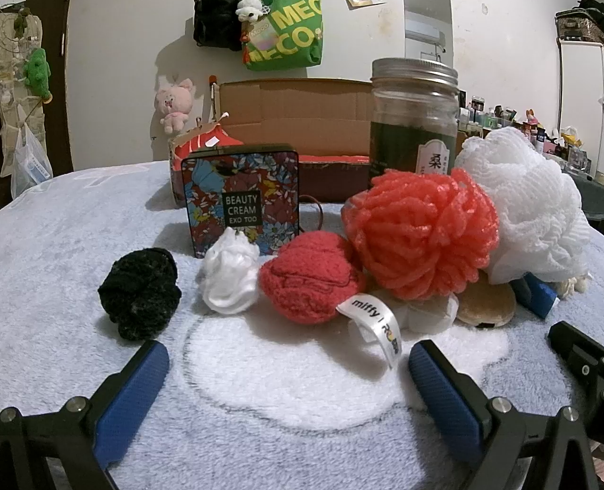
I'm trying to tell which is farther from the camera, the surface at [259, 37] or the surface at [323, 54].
surface at [323, 54]
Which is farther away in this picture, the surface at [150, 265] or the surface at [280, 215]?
surface at [280, 215]
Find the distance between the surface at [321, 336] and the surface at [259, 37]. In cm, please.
118.3
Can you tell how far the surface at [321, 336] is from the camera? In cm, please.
12.1
